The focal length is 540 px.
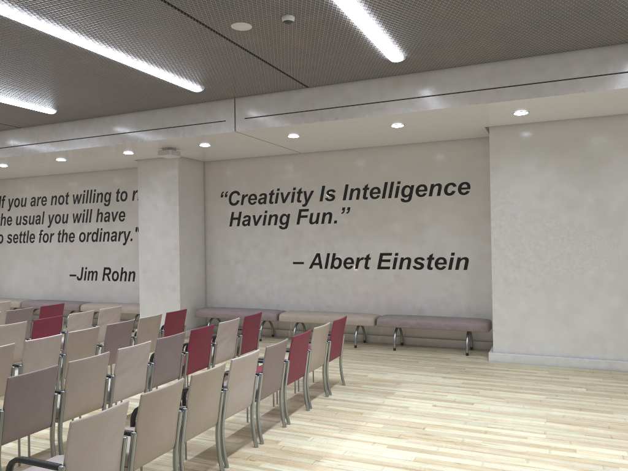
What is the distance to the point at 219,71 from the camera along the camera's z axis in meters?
6.86

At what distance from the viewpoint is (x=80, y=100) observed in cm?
817

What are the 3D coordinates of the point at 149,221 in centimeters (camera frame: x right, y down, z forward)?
(-326, -29, 1076)

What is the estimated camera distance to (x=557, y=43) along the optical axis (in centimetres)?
605

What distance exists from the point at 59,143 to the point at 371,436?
25.1 feet

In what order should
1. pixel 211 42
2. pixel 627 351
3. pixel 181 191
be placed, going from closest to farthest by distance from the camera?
pixel 211 42 < pixel 627 351 < pixel 181 191

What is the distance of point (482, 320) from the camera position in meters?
8.60

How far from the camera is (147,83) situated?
7.34 m

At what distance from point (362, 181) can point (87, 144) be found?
191 inches

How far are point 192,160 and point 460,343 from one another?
20.2 ft

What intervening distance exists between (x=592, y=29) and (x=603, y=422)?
4.01 metres

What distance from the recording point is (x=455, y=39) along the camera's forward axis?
5883 mm

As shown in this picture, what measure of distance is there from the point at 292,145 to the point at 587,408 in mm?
5982

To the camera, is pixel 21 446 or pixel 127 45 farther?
pixel 127 45

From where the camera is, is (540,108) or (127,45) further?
(540,108)

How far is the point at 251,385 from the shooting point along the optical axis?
4811mm

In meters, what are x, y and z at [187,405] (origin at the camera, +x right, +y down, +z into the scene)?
(-0.93, 1.24, 3.99)

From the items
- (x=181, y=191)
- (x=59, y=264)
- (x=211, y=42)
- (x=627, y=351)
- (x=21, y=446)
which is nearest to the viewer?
(x=21, y=446)

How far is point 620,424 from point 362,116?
183 inches

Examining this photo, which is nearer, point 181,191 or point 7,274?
point 181,191

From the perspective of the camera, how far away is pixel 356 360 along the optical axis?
8.29 meters

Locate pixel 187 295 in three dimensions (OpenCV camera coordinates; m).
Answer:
(-2.48, 1.18, 10.67)

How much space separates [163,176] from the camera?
34.8ft
